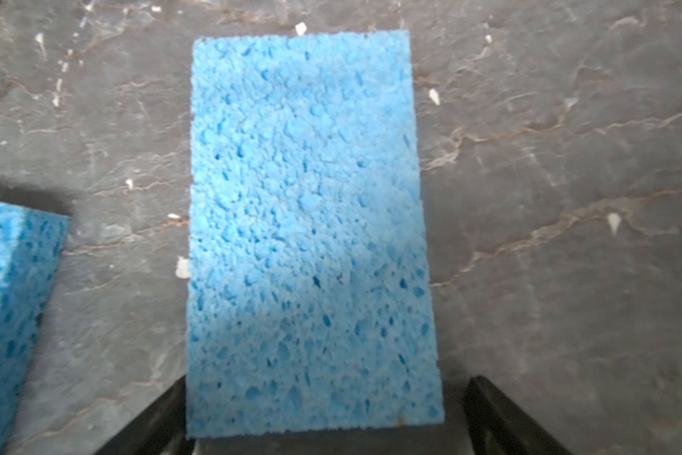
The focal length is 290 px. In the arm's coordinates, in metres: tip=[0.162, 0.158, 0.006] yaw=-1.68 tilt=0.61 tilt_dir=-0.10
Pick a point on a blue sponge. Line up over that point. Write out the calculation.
Blue sponge: at (312, 335)
Spot straight below the gripper: (340, 385)
Gap right in the image ≈ -0.008 m
Gap up in the image ≈ 0.020 m
Image right, in the arm's axes = (cos(yaw), sin(yaw)) = (cos(-1.68), sin(-1.68)) = (-0.109, -0.994)
Image up, in the arm's axes = (-sin(yaw), cos(yaw)) = (0.994, -0.109)
Move = gap right × image right + gap up × image up = -0.008 × (-0.109, -0.994) + 0.020 × (0.994, -0.109) = (0.021, 0.006) m
Goal = tip + move = (0.162, 0.158) + (0.021, 0.006) = (0.183, 0.164) m
Length of the move = √(0.021² + 0.006²) = 0.022 m
Already lined up (within 0.02 m)? 0.022 ≥ 0.02, so no
